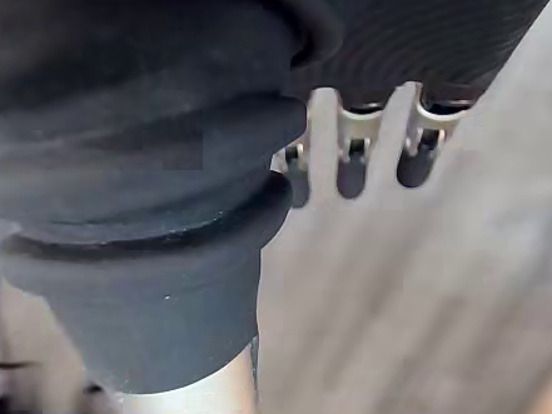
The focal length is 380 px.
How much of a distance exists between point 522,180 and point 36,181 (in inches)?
21.94

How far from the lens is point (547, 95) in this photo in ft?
1.518

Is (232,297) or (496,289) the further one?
(496,289)

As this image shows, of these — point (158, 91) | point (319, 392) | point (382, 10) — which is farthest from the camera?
point (319, 392)

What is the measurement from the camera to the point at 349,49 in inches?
3.38

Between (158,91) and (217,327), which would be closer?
(158,91)

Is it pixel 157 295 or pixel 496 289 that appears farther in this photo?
pixel 496 289

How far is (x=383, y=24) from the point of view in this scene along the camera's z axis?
7.5 cm

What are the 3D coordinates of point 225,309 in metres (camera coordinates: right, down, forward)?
(-0.010, 0.021, 0.079)

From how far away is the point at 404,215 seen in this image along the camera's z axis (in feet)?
1.875

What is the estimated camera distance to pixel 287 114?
0.063m

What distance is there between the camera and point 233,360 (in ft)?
0.294

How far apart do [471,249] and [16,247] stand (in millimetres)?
549

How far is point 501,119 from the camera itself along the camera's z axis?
496mm

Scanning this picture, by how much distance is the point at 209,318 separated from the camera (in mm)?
77

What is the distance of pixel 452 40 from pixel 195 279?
7.1cm

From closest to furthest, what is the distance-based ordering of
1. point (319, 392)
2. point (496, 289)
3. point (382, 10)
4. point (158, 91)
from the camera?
1. point (158, 91)
2. point (382, 10)
3. point (496, 289)
4. point (319, 392)

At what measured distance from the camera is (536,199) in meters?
0.465

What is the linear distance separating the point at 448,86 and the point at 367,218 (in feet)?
1.727

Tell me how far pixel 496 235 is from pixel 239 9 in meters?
0.543

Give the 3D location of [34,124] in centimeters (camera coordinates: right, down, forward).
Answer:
(-3.0, -1.0, 5.0)

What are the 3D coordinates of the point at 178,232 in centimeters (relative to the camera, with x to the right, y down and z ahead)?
(-1.6, 0.4, 6.7)

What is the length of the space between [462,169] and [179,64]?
21.79 inches
